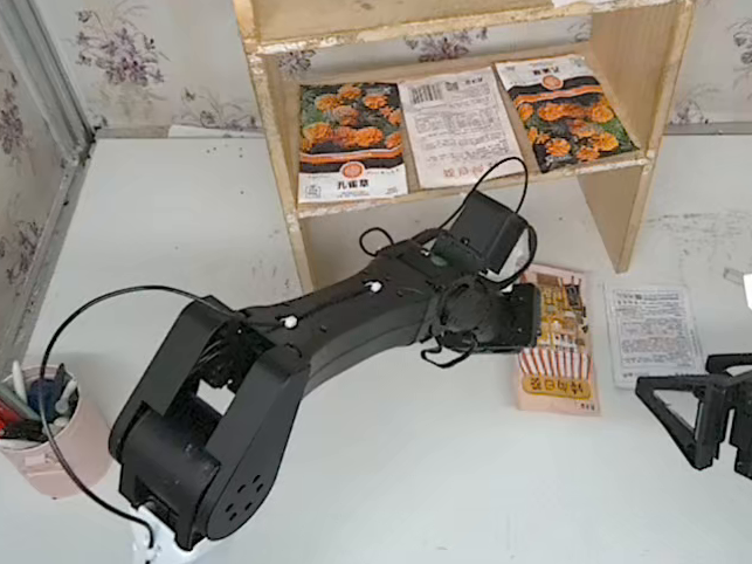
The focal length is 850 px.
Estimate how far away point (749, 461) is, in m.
0.579
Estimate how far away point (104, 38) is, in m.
1.146
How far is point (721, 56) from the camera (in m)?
1.191
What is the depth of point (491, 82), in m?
0.978
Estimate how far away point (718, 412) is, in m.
0.575
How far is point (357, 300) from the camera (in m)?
0.625
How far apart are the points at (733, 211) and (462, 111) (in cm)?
42.2
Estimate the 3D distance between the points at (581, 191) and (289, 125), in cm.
42.6
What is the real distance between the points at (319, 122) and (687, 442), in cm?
53.1
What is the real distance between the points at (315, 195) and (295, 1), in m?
0.216
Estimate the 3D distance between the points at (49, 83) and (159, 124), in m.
0.154
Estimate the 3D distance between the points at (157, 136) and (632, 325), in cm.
73.0
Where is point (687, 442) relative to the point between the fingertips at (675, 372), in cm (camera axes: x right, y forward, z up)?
-1.3, -8.3, -3.3
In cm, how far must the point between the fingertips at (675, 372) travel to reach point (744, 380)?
10.1
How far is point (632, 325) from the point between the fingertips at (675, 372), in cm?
34.3
